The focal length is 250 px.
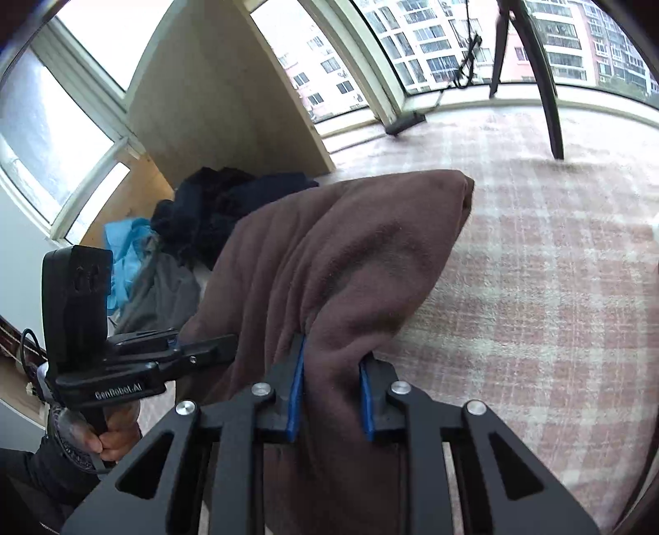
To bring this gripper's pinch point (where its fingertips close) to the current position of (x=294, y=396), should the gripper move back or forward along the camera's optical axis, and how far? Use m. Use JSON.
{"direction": "back", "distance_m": 0.051}

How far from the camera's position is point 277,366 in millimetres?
92

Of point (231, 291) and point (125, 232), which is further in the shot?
point (125, 232)

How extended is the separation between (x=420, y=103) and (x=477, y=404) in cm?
41.0

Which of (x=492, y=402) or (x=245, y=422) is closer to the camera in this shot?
(x=245, y=422)

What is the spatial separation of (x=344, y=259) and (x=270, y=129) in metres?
0.308

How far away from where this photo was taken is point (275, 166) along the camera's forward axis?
37.6cm

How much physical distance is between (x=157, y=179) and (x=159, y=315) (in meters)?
0.519

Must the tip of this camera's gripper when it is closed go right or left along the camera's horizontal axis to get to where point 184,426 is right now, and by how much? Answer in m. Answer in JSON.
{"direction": "left", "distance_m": 0.045}

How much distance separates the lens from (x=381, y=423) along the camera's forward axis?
6.5cm

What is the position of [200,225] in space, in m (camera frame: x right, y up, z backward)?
(-0.190, 0.073, -0.336)

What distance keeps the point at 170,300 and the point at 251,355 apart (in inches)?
9.88

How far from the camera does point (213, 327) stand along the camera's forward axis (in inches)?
6.55

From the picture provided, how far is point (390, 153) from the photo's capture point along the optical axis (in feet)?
0.949

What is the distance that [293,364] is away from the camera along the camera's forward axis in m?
0.093

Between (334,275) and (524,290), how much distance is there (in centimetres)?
12.3

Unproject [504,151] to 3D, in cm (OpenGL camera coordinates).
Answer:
(18.1, 12.7, -19.3)

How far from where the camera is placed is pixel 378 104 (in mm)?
328

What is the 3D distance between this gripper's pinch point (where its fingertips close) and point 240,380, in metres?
0.064

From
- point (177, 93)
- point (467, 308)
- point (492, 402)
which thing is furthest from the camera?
point (177, 93)

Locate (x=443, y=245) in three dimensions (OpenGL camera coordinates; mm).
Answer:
(54, 14, -110)

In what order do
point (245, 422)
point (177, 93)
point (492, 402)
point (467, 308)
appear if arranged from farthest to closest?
1. point (177, 93)
2. point (467, 308)
3. point (492, 402)
4. point (245, 422)

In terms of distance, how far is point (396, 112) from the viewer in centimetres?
33.3

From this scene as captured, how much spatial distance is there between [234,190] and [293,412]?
34.4cm

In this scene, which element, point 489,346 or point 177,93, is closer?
point 489,346

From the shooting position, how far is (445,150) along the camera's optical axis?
0.784 ft

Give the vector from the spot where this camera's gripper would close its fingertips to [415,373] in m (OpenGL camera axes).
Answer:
(0.051, -0.023, -0.009)
